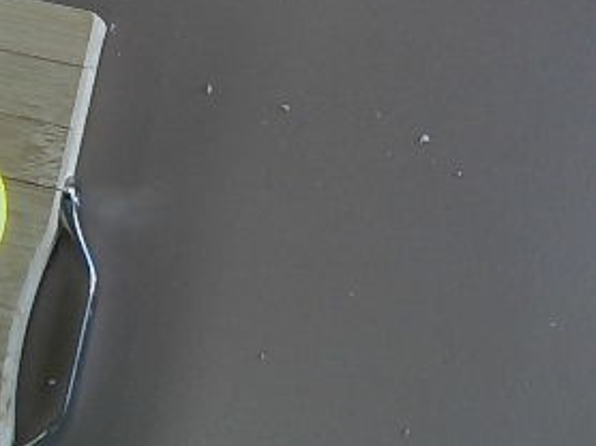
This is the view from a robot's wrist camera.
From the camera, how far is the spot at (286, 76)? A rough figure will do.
Along the camera's viewing axis, the spot at (286, 76) is 37 centimeters out.
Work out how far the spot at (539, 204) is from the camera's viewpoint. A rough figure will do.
From the lens, the spot at (539, 204) is about 37 centimeters away.
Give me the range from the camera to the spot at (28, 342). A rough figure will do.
In this image, the depth of the spot at (28, 342) is roughly 37 centimeters.
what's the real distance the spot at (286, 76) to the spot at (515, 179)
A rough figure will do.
The distance separating the spot at (286, 76) and the spot at (515, 179) is roughly 9 centimeters.
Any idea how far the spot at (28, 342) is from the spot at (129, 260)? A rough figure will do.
Measured in 3D, the distance from the spot at (28, 342) to the spot at (129, 260) is 5 centimeters.
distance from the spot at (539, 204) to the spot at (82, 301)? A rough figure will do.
The estimated distance from the spot at (82, 301) to the spot at (539, 204) is 17 centimeters.
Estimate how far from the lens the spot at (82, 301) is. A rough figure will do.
The spot at (82, 301) sits 37 centimeters from the camera.
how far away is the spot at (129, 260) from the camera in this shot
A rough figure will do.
In camera coordinates, the spot at (129, 260) has a depth of 37 centimeters.
